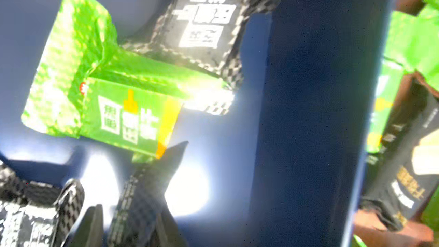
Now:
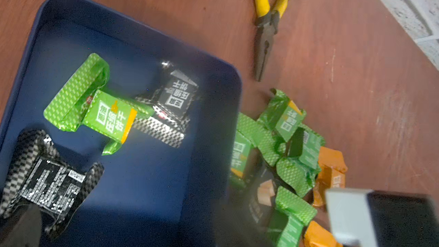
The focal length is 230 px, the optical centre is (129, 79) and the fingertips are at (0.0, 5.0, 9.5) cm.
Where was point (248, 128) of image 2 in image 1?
[394, 37]
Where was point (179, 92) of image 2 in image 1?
[208, 10]
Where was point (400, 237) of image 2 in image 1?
out of view
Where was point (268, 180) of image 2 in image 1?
out of view
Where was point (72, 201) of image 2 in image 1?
[46, 245]
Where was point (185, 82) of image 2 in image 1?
out of view
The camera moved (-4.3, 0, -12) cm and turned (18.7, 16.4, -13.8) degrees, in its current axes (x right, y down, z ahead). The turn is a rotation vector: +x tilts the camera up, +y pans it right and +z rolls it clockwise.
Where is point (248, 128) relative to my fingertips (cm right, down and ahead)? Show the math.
Match in image 1: (394, 37)
Lens distortion: small, but non-square pixels can throw off triangulation
Depth by eye ≈ 27.1 cm
Right of the camera ≈ 14.0 cm
Down from the camera ≈ 5.3 cm
From the fingertips = (right, down, depth) - fingertips = (14.0, 5.3, 27.1) - (0.0, 5.0, 9.5) = (14.0, 0.3, 17.6) cm
Between the fingers? no
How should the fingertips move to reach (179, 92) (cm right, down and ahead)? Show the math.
Match in image 1: (208, 10)
Lens distortion: small
With the camera's turn undone = (208, 10) rotated by (-18.7, -16.4, 13.8) degrees = (142, 100)
Disparity in x = 142 - 179 = -37 px
Pixels from centre = 142 - 129 = 13 px
Depth = (focal length * move right - pixels from centre * move ahead) / disparity = (230 * (-4.3) - 13 * (-12)) / (-37) = (-989 - (-156)) / (-37) = -833 / (-37) = 22.5 cm
Right of the camera ≈ 4.8 cm
Down from the camera ≈ 1.1 cm
From the fingertips = (right, down, depth) - fingertips = (4.8, 1.1, 22.5) - (0.0, 5.0, 9.5) = (4.8, -3.9, 13.0) cm
Between the fingers? no
